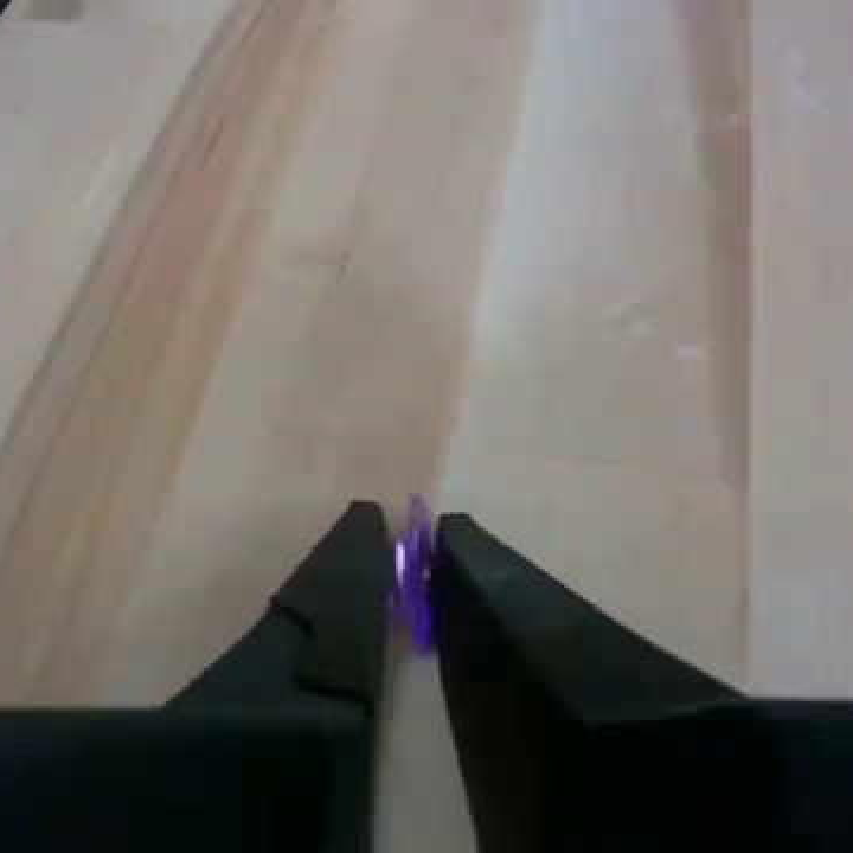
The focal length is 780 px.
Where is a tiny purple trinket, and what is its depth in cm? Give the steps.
Position in the image: (415, 543)
Opposite edges: (412, 496), (412, 643)
Size in pixels = 643 - 496 = 147 px
Real size ≈ 2.1 cm
Depth = focal length * real size / size in pixels = 780 * 2.1 / 147 = 11.1 cm
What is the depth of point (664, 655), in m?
0.067
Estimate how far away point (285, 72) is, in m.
0.171
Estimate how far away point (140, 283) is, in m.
0.145
